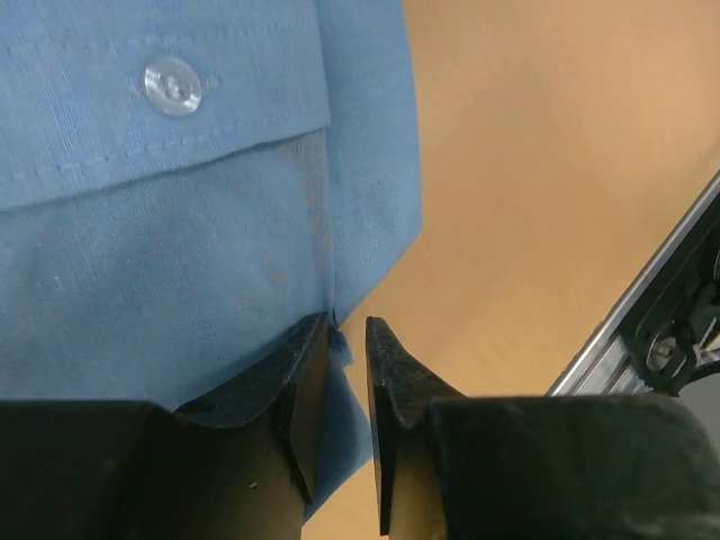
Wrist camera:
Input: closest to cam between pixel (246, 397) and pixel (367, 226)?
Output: pixel (246, 397)
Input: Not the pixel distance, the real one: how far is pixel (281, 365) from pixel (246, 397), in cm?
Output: 1.9 cm
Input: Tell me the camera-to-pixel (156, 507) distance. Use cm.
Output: 3.9 cm
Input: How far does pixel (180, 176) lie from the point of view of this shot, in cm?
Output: 10.8 cm
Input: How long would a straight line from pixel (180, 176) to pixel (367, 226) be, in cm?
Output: 6.1 cm
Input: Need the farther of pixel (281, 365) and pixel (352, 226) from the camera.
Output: pixel (352, 226)
